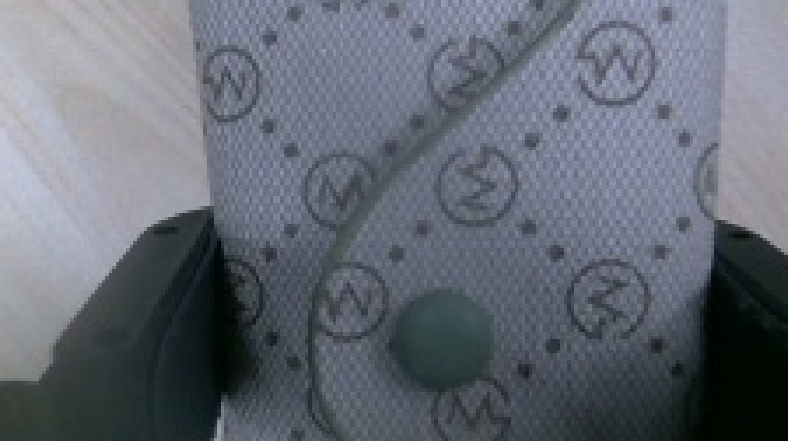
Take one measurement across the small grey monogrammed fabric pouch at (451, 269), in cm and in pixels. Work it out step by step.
Physical size: about 5.2 cm
Opposite edges: (225, 269), (709, 269)
Apparent size = 709 - 225 = 484 px
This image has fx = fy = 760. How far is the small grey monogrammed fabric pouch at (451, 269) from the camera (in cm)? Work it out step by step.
Depth = focal length * physical size / apparent size = 760 * 5.2 / 484 = 8.2 cm
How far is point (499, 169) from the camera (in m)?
0.08
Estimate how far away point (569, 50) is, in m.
0.07
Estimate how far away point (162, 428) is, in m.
0.07
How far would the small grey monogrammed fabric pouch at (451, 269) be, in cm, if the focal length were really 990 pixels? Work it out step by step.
Depth = focal length * physical size / apparent size = 990 * 5.2 / 484 = 10.6 cm
